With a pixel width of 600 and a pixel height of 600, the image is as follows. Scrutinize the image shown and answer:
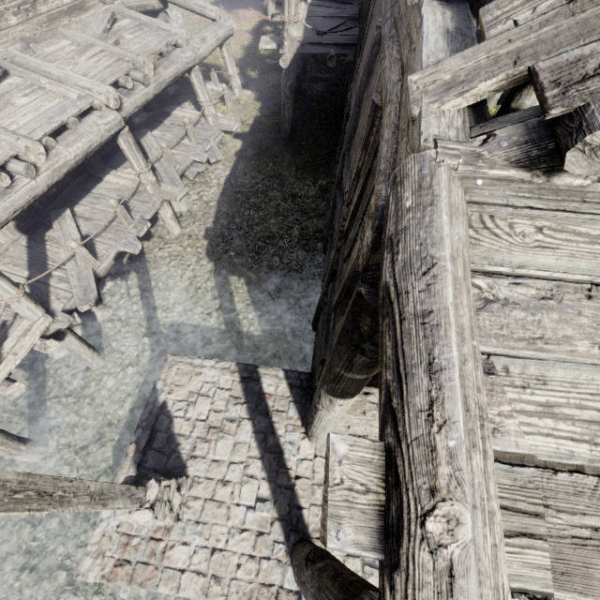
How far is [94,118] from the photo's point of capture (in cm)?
686

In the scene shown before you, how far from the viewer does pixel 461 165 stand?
1.49 meters

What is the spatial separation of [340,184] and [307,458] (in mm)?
5923

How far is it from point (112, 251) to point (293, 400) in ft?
19.7

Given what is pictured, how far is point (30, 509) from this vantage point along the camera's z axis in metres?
2.50

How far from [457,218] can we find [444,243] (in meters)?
0.18

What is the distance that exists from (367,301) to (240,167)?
10.9m

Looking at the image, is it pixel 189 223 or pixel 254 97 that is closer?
pixel 189 223

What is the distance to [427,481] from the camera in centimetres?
105

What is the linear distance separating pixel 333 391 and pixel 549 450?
2.58m

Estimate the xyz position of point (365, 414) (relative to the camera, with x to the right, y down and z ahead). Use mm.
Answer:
(1102, 1942, 5074)

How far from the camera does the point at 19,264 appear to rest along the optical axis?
292 inches

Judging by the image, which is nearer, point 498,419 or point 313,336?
point 498,419

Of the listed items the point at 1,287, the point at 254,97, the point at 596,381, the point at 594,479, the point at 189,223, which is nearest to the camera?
the point at 594,479

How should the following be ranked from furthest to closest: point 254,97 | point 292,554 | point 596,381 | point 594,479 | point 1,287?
point 254,97
point 1,287
point 292,554
point 596,381
point 594,479

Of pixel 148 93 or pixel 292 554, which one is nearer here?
pixel 292 554

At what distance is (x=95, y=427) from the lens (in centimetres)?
758

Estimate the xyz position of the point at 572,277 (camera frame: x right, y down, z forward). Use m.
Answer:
(1.35, -0.11, 1.49)

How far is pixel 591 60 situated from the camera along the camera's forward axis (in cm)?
132

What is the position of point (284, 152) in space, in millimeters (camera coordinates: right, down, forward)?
(-587, -5606, 11391)

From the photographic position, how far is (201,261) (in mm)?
9797

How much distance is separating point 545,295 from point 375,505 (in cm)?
125

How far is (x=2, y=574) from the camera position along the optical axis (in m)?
6.15
